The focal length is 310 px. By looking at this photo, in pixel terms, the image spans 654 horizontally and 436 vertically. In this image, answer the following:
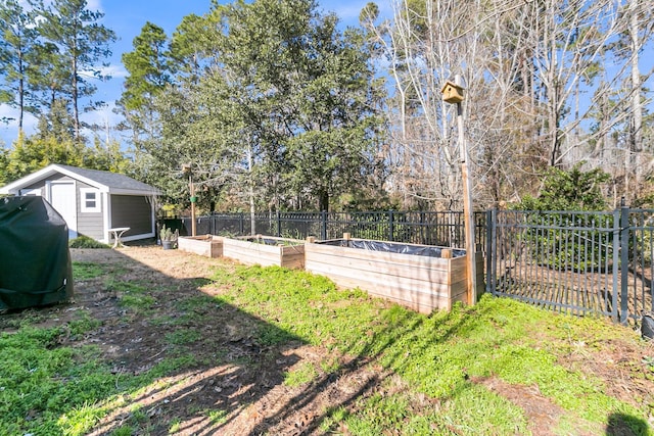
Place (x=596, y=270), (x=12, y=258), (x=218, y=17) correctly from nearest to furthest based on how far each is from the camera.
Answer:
(x=12, y=258)
(x=596, y=270)
(x=218, y=17)

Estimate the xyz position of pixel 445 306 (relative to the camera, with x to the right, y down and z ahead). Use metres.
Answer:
(1.49, 1.12, 3.90)

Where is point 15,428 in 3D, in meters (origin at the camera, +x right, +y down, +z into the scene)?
(-2.05, 1.39, 2.04)

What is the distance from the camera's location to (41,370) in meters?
2.72

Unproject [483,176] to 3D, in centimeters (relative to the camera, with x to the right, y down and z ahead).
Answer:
(419, -112, 829)

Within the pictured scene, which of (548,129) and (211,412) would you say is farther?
(548,129)

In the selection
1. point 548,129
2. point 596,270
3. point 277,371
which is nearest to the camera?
point 277,371

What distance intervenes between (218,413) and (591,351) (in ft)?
11.1

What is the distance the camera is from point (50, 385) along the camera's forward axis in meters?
2.51

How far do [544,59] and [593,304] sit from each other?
607 cm

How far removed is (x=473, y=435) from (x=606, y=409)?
41.2 inches

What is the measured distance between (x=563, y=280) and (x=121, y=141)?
82.1 ft

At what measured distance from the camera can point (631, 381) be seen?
251 centimetres

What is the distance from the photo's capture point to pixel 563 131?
702cm

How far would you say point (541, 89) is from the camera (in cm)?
984

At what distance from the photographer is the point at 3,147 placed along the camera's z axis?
15625mm

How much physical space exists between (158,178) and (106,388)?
47.0 feet

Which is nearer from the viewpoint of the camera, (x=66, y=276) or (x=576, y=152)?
(x=66, y=276)

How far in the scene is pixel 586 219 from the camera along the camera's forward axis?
11.7 feet

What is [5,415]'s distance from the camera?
2.18 m

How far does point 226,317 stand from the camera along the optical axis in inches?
163

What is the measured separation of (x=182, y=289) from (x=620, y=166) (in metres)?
13.3

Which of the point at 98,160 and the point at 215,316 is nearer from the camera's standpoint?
the point at 215,316
